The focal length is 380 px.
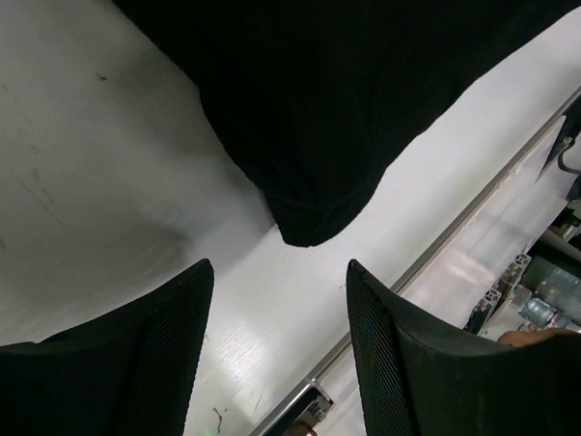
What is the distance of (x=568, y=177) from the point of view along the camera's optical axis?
741 millimetres

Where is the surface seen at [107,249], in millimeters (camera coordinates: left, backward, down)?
(59, -123, 10)

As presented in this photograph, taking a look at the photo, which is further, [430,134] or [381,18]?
[430,134]

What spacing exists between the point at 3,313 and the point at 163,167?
6.3cm

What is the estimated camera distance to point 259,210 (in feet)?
0.538

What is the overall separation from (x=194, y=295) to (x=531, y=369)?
0.099m

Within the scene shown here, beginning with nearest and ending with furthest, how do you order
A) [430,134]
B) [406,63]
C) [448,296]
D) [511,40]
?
1. [406,63]
2. [511,40]
3. [430,134]
4. [448,296]

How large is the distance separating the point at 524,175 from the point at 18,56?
507 millimetres

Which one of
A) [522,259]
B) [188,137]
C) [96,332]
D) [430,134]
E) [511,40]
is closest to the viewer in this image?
[96,332]

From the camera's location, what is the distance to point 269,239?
18.0 centimetres

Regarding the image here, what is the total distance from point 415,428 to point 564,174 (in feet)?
2.561

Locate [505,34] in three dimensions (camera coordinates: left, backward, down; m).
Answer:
(-0.104, -0.182, -0.089)

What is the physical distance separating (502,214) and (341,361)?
306mm

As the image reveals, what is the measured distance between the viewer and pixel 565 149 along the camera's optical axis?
496mm

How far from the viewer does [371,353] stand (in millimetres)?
99

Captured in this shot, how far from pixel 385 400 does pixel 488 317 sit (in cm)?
99.8

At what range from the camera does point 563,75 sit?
367mm

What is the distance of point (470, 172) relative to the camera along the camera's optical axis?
33.1cm

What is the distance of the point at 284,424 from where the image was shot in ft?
1.108

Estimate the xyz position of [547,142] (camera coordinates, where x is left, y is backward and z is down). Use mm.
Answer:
(-301, -439, -89)

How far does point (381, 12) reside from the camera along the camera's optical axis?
5.24 inches

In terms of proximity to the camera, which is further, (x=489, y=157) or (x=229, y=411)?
(x=489, y=157)

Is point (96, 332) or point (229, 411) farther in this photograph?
point (229, 411)
